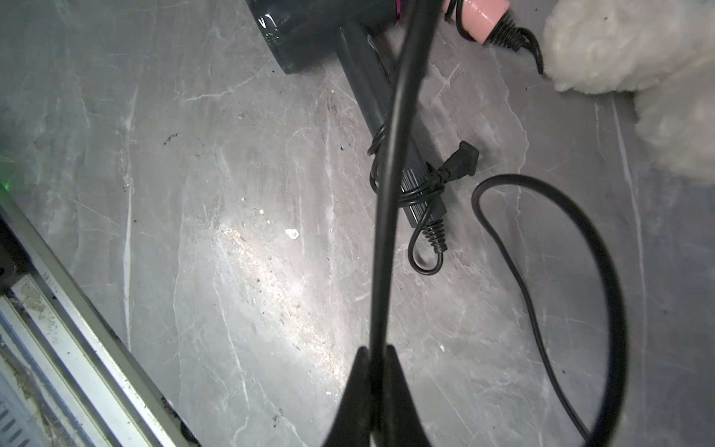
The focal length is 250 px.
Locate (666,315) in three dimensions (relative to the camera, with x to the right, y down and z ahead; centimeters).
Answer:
(28.0, 8.7, 23.5)

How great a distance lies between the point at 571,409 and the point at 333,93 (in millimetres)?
359

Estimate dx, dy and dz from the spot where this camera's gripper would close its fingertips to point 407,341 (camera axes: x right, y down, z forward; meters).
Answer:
(0.037, 0.059, 0.144)

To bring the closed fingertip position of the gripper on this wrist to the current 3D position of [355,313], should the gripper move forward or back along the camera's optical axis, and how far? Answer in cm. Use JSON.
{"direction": "forward", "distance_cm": 14.6}

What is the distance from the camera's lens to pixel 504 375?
23.6 cm

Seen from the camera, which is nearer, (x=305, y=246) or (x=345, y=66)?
(x=345, y=66)

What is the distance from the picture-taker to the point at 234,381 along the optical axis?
0.243 metres

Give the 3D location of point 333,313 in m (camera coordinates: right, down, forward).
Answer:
(-0.034, 0.086, 0.242)

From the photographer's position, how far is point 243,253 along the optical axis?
247 millimetres

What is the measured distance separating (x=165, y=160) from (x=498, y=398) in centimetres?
39.1

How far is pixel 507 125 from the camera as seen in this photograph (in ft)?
0.802

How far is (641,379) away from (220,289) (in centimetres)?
40.7

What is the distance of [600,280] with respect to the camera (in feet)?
0.779

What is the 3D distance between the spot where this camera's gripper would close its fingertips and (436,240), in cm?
13.9

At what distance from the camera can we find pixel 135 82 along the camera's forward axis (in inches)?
10.07

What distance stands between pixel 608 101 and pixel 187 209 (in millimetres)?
426

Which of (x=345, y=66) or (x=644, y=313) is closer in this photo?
(x=345, y=66)

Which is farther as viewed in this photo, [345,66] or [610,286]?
[610,286]

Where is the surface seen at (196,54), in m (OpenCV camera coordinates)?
(-0.176, -0.155, 0.255)

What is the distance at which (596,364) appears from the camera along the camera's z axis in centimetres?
23.5

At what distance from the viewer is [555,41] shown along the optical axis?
19.4 centimetres

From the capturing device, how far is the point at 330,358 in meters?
0.241

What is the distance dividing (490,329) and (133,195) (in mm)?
373

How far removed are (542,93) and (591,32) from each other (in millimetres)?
71

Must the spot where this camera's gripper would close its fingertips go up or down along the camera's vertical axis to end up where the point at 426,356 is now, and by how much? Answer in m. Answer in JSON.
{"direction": "down", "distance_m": 0.073}
